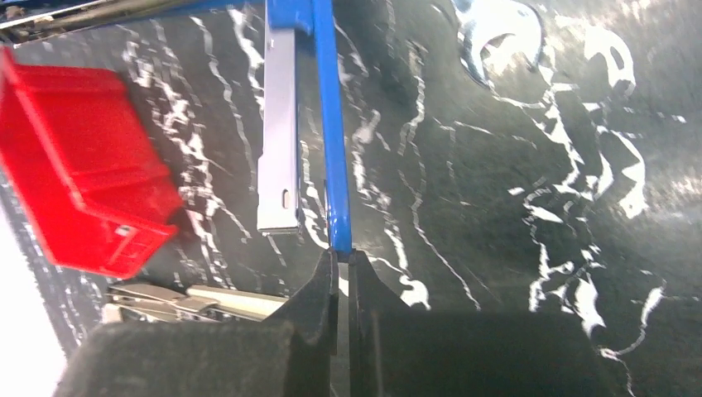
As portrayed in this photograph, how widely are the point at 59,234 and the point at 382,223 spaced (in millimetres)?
316

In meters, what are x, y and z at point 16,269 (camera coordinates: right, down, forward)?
(-0.628, 0.126, 0.666)

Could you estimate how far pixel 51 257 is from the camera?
1.060ft

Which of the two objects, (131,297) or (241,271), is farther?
(131,297)

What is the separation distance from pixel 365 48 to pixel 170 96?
19.0 cm

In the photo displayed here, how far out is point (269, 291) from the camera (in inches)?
11.35

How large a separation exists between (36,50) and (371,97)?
45.1cm

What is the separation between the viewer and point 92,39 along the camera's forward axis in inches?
13.53

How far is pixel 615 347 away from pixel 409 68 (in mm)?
165

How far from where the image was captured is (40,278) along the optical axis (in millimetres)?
624

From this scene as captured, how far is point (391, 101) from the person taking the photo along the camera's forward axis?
0.634ft

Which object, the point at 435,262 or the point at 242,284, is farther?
the point at 242,284

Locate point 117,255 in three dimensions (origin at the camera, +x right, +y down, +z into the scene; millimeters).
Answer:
(-218, 49, 330)

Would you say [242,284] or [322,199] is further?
[242,284]

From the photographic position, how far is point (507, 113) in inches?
6.46

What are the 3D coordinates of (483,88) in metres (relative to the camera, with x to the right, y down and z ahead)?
(0.062, -0.053, 0.167)

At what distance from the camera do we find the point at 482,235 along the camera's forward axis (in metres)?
0.18

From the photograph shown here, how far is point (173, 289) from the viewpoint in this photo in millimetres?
375

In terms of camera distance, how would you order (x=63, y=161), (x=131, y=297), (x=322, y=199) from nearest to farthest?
1. (x=322, y=199)
2. (x=63, y=161)
3. (x=131, y=297)

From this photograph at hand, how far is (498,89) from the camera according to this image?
0.16m

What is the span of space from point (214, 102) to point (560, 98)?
0.23 metres

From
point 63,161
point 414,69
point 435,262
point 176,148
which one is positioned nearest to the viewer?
point 414,69

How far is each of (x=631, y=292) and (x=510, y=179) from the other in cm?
7.0
